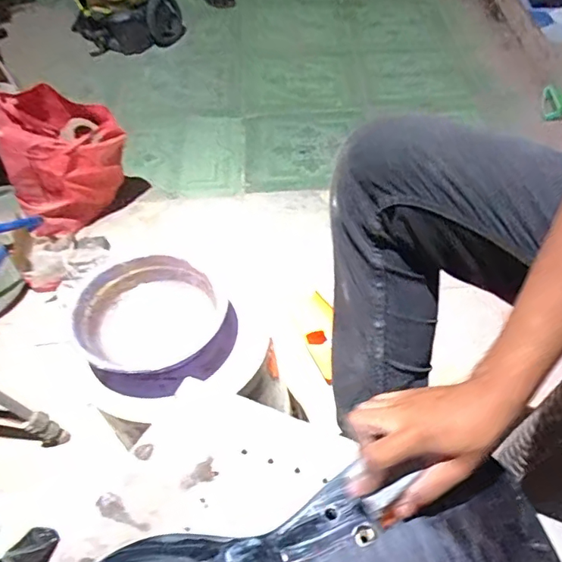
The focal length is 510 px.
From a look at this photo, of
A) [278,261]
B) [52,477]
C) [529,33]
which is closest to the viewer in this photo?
[52,477]

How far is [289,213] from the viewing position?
4.563 feet

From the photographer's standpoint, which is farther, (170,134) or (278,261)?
(170,134)

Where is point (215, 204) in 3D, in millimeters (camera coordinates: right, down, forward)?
(-164, -194, 1430)

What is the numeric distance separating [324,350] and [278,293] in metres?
0.202

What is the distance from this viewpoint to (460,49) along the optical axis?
188.0 centimetres

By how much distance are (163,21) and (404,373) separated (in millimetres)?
1831

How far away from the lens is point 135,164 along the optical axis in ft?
5.031

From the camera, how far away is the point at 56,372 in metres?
1.106

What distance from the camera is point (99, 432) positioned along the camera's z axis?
3.324ft

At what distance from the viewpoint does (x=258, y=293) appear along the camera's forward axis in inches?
48.11

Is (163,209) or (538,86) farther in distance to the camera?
(538,86)

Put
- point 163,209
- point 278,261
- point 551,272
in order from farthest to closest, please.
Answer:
1. point 163,209
2. point 278,261
3. point 551,272

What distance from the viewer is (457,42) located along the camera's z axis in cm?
190.7

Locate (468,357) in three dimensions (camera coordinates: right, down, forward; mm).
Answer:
(404, 165, 1035)

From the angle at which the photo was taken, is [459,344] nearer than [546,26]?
Yes

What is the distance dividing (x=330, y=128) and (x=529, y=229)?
4.055ft

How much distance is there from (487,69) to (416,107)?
1.032 ft

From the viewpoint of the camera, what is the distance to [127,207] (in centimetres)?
142.4

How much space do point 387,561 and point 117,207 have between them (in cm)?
122.5

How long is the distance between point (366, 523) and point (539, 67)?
5.949ft

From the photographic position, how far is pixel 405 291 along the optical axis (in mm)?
542

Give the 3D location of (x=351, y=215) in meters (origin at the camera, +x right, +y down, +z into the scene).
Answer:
(0.075, -0.064, 0.527)
